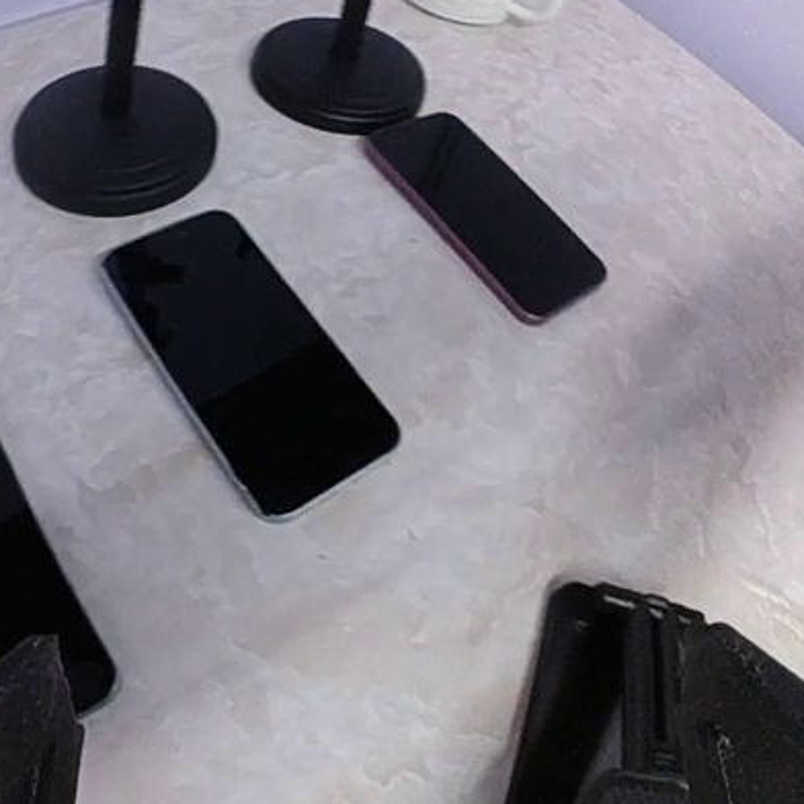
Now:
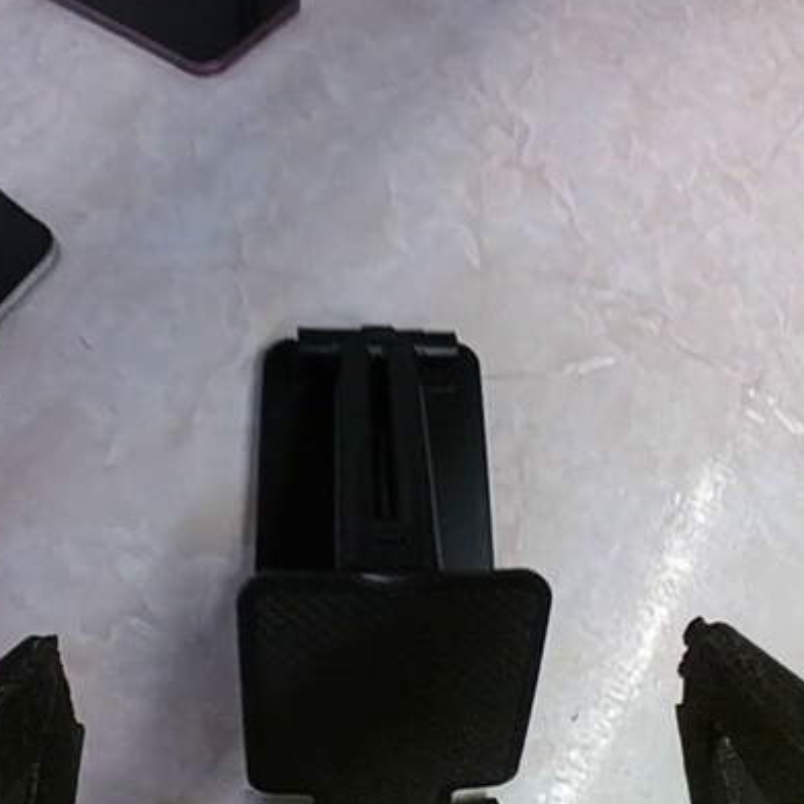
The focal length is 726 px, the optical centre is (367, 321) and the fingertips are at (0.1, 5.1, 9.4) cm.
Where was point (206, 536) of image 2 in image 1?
[484, 719]
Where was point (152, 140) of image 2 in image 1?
[481, 369]
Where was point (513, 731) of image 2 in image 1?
out of view
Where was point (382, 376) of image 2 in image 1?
[656, 634]
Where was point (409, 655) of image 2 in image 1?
out of view
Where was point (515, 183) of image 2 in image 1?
[735, 494]
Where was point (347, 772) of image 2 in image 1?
out of view
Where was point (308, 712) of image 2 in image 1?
out of view
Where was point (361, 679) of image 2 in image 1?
out of view
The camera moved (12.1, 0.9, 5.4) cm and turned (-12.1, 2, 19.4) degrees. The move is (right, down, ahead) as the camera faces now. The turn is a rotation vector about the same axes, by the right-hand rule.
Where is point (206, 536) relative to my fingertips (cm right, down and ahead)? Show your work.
Match in image 1: (484, 719)
Lens distortion: too large to triangulate
Depth ≈ 20.9 cm
Right of the camera ≈ -4.9 cm
Down from the camera ≈ 6.5 cm
Offset = (right, down, depth) − fingertips = (-4.9, 6.5, 20.9) − (0.1, 5.1, 9.4) = (-5.0, 1.4, 11.5) cm
Between the fingers? no
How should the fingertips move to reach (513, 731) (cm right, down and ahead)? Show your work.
Match in image 1: out of view, so can't triangulate
Depth ≈ 15.3 cm
Right of the camera ≈ 3.5 cm
Down from the camera ≈ 9.9 cm
Offset = (right, down, depth) − fingertips = (3.5, 9.9, 15.3) − (0.1, 5.1, 9.4) = (3.4, 4.8, 5.9) cm
Between the fingers? no
